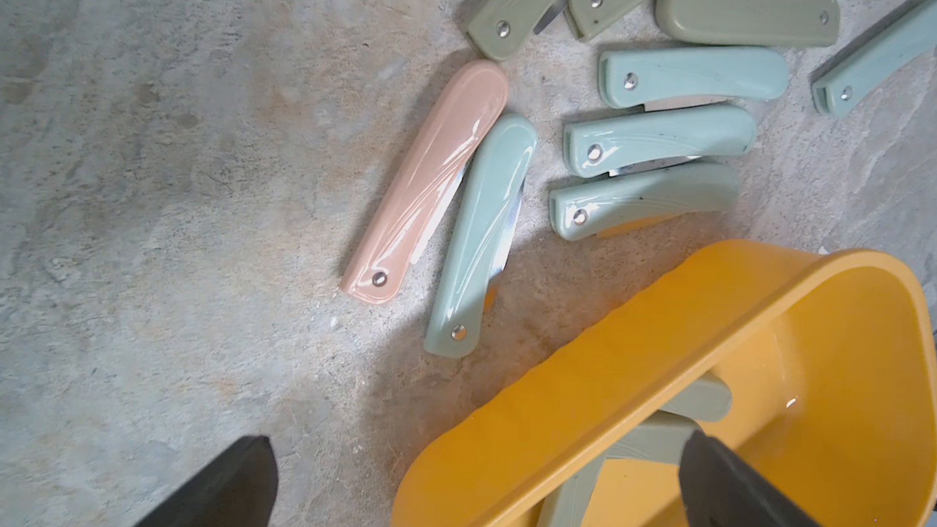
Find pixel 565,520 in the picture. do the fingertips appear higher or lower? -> higher
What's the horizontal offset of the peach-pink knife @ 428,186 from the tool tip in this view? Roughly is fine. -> left: 2 cm
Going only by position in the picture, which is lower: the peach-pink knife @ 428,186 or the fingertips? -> the fingertips
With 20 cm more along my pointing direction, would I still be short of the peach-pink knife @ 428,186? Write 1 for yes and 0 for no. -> 0
